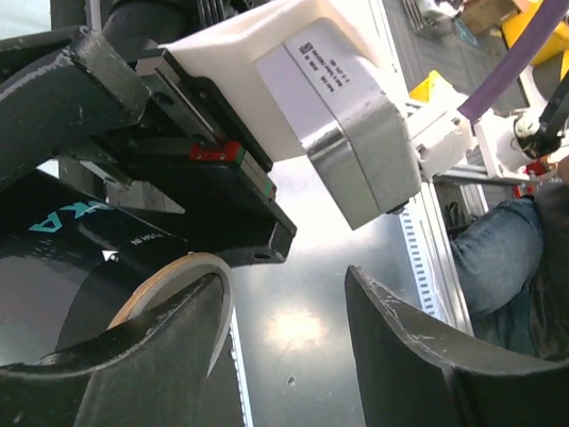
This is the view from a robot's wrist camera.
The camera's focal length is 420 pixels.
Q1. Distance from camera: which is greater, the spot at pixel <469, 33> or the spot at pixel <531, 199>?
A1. the spot at pixel <469, 33>

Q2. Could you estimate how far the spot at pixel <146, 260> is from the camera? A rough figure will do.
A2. 12 cm

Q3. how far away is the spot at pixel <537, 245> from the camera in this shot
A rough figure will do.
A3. 93 cm

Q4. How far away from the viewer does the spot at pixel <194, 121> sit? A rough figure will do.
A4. 13 cm

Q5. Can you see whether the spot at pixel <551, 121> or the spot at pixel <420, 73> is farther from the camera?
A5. the spot at pixel <420, 73>

